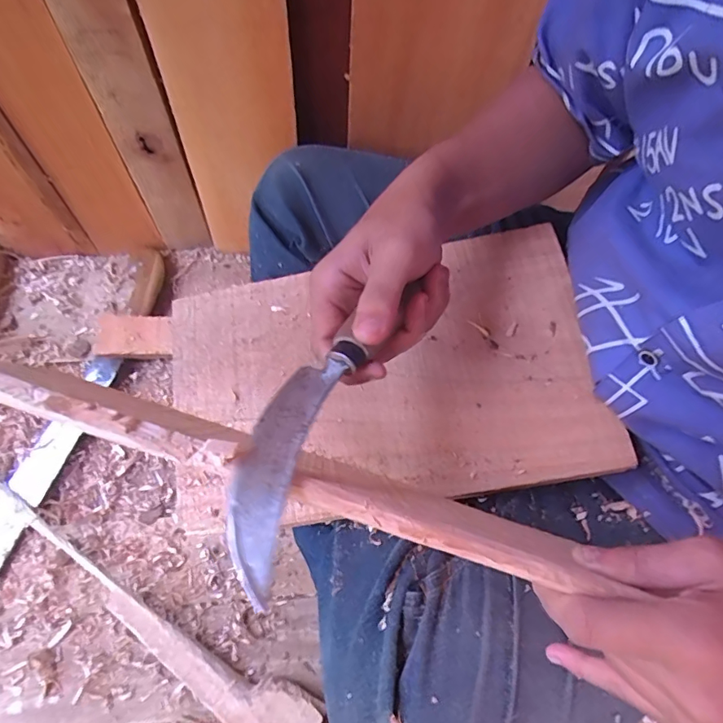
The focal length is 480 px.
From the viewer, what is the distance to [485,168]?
12.57 inches

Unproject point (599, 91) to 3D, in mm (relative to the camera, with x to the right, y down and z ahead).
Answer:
(156, -177, 314)

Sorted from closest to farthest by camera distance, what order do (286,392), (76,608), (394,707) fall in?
(286,392), (394,707), (76,608)

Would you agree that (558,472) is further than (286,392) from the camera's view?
Yes

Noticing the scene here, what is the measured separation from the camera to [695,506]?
1.128 feet

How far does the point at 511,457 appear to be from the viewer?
33.7 centimetres

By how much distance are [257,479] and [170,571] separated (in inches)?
14.25

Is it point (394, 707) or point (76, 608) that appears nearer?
point (394, 707)

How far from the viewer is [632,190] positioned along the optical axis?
1.162 feet

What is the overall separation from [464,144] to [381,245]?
5.13 inches

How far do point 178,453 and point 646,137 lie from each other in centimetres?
31.5

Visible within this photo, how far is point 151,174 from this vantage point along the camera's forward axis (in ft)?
1.693

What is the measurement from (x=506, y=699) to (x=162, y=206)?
56.9 centimetres

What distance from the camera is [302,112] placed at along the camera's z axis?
453mm

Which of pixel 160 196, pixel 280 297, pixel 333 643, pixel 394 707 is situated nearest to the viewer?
pixel 394 707

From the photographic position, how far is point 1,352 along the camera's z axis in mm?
551

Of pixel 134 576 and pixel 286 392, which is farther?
pixel 134 576

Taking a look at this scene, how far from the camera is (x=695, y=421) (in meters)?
0.291

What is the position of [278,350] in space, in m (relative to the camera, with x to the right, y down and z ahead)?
(-0.068, -0.009, 0.393)

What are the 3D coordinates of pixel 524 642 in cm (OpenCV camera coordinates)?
(9.6, 16.5, 28.1)

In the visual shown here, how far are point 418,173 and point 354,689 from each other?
12.18 inches

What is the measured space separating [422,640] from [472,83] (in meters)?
0.453

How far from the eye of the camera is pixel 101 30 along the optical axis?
0.384 meters
